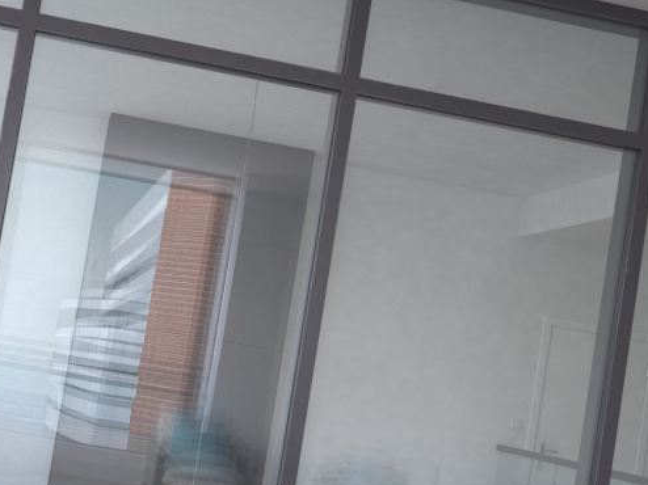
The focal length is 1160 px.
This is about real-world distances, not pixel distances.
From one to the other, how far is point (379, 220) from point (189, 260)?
2.47ft

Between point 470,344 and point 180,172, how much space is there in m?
1.30

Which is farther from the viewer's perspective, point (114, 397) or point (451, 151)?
point (451, 151)

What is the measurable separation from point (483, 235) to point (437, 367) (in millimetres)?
547

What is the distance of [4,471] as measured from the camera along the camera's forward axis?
161 inches

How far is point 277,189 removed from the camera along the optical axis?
444 cm

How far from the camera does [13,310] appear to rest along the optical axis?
4.16m

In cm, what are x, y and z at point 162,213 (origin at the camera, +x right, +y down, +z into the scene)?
(-61, -11, 433)

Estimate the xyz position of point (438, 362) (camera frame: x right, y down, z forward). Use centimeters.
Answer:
(44, 46, 454)

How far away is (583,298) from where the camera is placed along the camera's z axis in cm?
470

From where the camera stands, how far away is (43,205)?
4222mm

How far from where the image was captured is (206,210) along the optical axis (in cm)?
437

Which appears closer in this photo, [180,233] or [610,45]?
[180,233]

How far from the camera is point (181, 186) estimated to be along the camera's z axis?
14.3 ft

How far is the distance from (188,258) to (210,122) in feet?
1.72

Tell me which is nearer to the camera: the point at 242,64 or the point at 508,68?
the point at 242,64

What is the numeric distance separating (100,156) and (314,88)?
862mm

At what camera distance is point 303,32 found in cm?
452

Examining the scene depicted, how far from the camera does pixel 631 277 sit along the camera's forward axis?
474 centimetres

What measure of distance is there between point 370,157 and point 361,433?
1056mm

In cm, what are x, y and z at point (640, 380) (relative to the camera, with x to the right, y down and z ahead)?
(124, 55, 473)
